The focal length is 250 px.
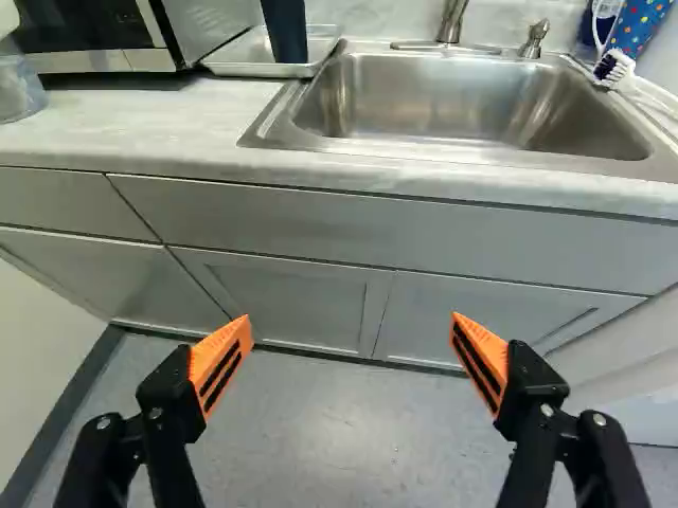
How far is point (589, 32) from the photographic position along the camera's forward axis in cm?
54.5

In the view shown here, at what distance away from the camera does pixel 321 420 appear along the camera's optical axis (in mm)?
869

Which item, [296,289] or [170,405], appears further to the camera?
[296,289]

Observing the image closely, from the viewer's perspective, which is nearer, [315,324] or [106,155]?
[106,155]

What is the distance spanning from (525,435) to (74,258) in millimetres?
881

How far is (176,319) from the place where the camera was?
85.4cm

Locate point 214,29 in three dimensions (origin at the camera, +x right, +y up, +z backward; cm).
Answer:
(-26.6, 46.5, -48.8)

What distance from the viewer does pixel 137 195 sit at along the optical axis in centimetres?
38.7

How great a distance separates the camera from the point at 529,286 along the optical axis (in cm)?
44.7

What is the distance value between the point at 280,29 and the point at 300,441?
3.583 feet

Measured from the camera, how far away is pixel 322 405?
0.90 meters

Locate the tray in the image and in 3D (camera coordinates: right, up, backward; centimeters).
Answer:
(255, 72), at (-17.5, 36.0, -47.0)

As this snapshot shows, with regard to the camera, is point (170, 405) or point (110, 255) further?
point (110, 255)

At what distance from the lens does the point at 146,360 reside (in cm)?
97.4

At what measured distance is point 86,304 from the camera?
0.86m

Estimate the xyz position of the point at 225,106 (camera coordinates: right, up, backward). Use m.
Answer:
(-0.202, 0.256, -0.408)

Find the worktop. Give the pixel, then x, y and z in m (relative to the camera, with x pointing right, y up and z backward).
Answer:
[148,116], at (-0.314, 0.231, -0.390)

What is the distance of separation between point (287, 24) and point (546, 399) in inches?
25.34

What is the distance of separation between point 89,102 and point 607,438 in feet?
2.42
